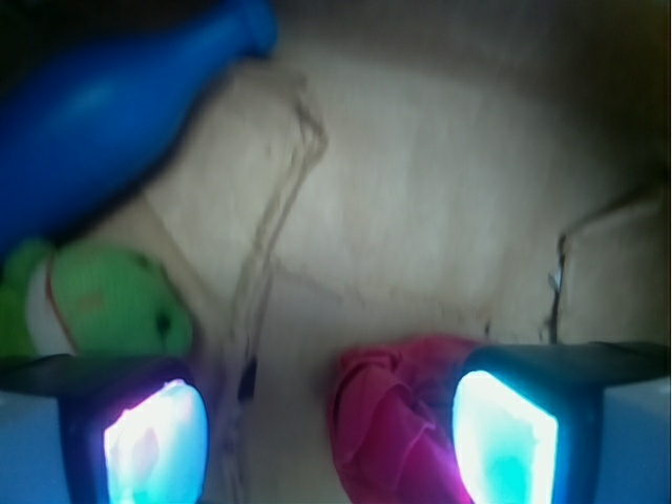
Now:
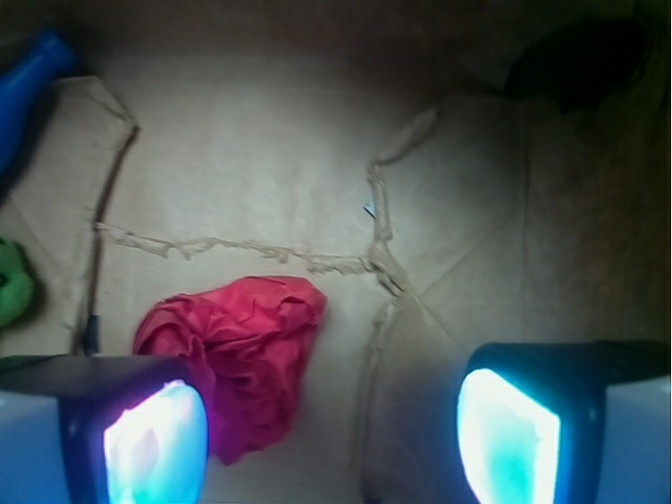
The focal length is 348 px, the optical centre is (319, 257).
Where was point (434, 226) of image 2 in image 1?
[607, 308]
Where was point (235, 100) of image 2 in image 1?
[441, 134]
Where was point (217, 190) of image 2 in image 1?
[407, 235]
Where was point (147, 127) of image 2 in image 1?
[335, 144]
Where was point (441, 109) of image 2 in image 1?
[635, 192]
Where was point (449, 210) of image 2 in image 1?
[623, 295]
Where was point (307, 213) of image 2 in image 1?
[495, 276]
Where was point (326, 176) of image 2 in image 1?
[520, 239]
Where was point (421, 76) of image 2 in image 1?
[624, 152]
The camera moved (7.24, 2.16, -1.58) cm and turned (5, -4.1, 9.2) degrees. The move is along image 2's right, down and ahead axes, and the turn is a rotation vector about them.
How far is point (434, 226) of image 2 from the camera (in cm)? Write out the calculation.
Same point in image 1: (607, 308)
Lens distortion: too large to triangulate
Depth by eye ~ 12.3 cm
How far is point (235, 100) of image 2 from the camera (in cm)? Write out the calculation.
Same point in image 1: (441, 134)
Lens distortion: small
With the camera's turn undone = (441, 134) rotated by (-5, 4.1, -9.2) degrees = (447, 145)
Shift in x = 447 - 235 = 212 px
Pixels from centre = 447 - 319 = 128 px
Depth = (focal length * move right - pixels from centre * move ahead) / shift = (348 * 7.24 - 128 * (-1.58)) / 212 = (2519.52 - (-202.24)) / 212 = 2721.76 / 212 = 12.8 cm
